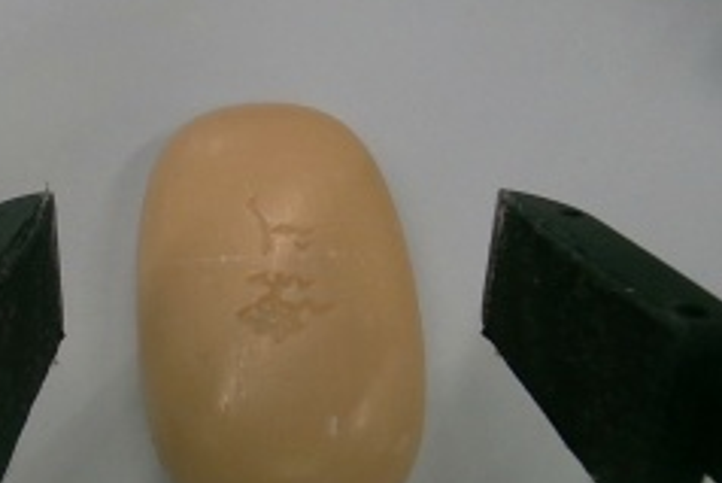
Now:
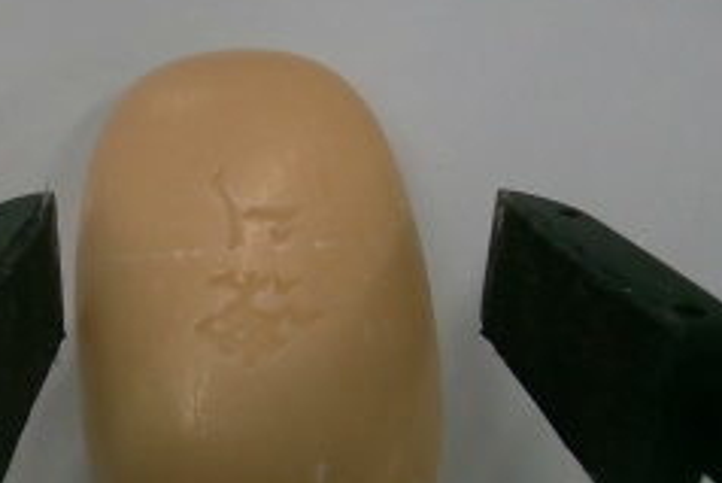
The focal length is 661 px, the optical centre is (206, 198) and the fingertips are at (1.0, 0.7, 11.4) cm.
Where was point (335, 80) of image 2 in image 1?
[341, 128]
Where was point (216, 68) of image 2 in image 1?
[248, 116]
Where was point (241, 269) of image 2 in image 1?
[271, 270]
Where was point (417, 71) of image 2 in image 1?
[408, 122]
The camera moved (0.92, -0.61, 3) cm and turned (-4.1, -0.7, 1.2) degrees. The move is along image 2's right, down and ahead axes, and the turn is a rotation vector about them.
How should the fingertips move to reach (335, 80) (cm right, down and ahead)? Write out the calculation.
Match in image 1: (341, 128)
Lens distortion: small
With the camera's turn undone = (341, 128) rotated by (4.1, 0.7, -1.2) degrees = (349, 77)
Shift in x = 349 − 335 = 14 px
Pixels from centre = 349 − 206 = 143 px
Depth = (focal length × move right − pixels from centre × move ahead) ÷ shift = (661 × 0.92 − 143 × 3) ÷ 14 = (608.12 − 429) ÷ 14 = 179.12 ÷ 14 = 12.8 cm
Right of the camera = (x − centre x) × depth ÷ focal length = (335 − 206) × 12.8 ÷ 661 = 2.5 cm
Down from the camera = (y − centre y) × depth ÷ focal length = (80 − 198) × 12.8 ÷ 661 = -2.3 cm
From the fingertips = (right, down, depth) − fingertips = (2.5, -2.3, 12.8) − (1.0, 0.7, 11.4) = (1.5, -3.0, 1.4) cm
Between the fingers? no
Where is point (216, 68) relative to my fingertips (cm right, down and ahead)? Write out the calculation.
Match in image 1: (248, 116)
Lens distortion: small
With the camera's turn undone = (248, 116) rotated by (4.1, 0.7, -1.2) degrees = (254, 66)
Shift in x = 254 − 216 = 38 px
Pixels from centre = 254 − 206 = 48 px
Depth = (focal length × move right − pixels from centre × move ahead) ÷ shift = (661 × 0.92 − 48 × 3) ÷ 38 = (608.12 − 144) ÷ 38 = 464.12 ÷ 38 = 12.2 cm
Right of the camera = (x − centre x) × depth ÷ focal length = (216 − 206) × 12.2 ÷ 661 = 0.2 cm
Down from the camera = (y − centre y) × depth ÷ focal length = (68 − 198) × 12.2 ÷ 661 = -2.4 cm
From the fingertips = (right, down, depth) − fingertips = (0.2, -2.4, 12.2) − (1.0, 0.7, 11.4) = (-0.8, -3.1, 0.8) cm
Between the fingers? no
